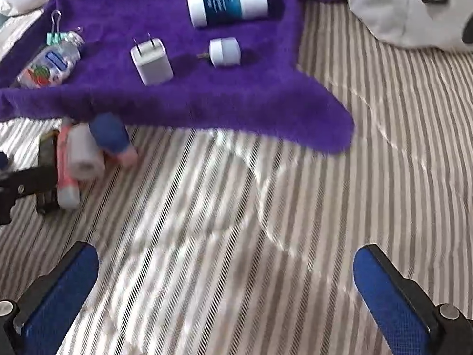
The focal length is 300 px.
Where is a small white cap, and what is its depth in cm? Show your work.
Location: (223, 51)
Endpoints: (208, 53), (240, 51)
Span in pixels = √((240 - 208)² + (53 - 51)²) = 32 px
Real span ≈ 2.6 cm
Distance from the camera = focal length · real span / span in pixels = 300 · 2.6 / 32 = 24.4 cm
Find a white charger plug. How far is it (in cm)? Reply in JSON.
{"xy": [150, 62], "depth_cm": 22.8}
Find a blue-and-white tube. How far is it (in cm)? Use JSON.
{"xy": [228, 5], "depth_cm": 25.8}
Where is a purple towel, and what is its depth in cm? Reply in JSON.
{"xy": [231, 108], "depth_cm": 19.3}
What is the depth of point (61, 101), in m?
0.22
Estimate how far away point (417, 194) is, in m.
0.17
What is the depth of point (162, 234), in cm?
18.1
